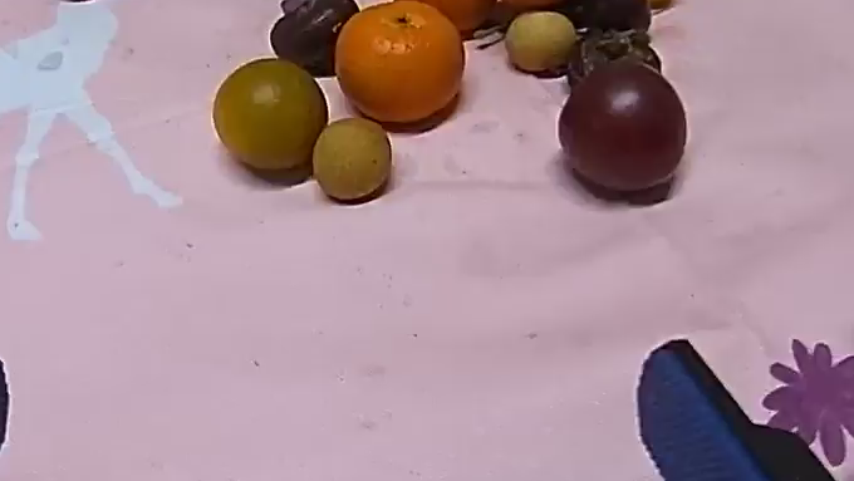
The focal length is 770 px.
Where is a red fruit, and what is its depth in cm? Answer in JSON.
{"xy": [621, 117], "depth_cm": 21.9}
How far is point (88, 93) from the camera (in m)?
0.311
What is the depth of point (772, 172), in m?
0.226
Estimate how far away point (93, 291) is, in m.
0.232
